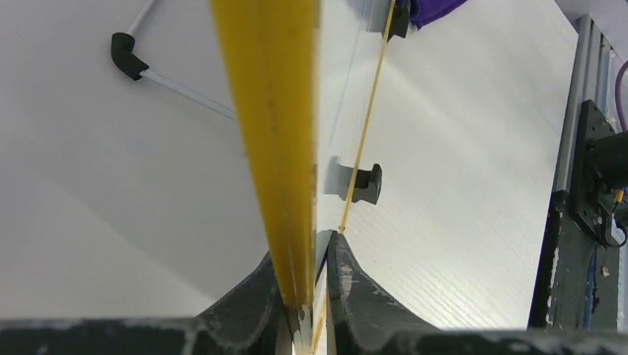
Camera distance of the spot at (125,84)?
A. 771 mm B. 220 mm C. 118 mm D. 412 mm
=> B.
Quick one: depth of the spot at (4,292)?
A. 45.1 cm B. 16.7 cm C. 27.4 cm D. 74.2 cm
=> B.
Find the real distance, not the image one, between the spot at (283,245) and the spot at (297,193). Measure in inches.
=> 0.5 in
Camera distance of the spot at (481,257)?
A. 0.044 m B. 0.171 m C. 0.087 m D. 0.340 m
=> D.
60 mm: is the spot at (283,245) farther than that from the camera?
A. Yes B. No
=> A.
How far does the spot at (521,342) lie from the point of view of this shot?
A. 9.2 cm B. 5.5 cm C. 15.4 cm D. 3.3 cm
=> D.
